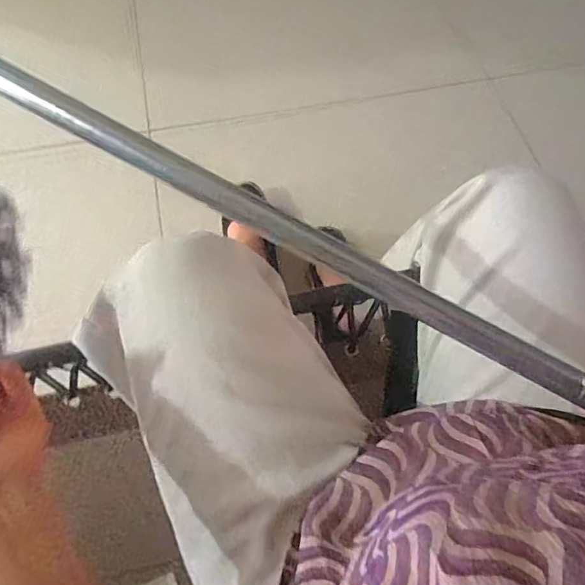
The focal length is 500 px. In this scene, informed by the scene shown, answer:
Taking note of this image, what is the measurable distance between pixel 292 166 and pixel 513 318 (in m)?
0.639

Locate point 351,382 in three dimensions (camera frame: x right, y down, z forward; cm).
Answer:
(6.7, 9.7, 56.3)

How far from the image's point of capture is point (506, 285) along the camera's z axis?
0.476 meters

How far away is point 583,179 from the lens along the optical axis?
1081 millimetres

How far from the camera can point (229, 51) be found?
1477 mm

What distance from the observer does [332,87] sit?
1573 millimetres

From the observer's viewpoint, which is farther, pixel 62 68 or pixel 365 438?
pixel 62 68

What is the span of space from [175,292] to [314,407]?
162mm

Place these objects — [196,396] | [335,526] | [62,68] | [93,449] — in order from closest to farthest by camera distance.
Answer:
[335,526]
[196,396]
[93,449]
[62,68]

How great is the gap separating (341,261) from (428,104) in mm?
888

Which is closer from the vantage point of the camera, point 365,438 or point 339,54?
point 365,438

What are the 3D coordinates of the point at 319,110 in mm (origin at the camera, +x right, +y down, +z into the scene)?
(62, -406, 1078)

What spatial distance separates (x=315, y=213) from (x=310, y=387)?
1.894 feet

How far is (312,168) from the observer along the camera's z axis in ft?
3.308

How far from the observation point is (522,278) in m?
0.478

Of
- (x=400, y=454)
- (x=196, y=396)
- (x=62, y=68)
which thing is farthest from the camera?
(x=62, y=68)

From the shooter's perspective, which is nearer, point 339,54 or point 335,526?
point 335,526

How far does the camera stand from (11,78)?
378 mm

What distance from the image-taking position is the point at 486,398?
0.476 meters

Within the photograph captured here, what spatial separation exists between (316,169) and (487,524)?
858mm

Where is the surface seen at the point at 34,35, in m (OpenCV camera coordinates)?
(-0.678, -0.683, 1.317)

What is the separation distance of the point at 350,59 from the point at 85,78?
0.768 meters

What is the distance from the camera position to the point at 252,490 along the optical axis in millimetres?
434
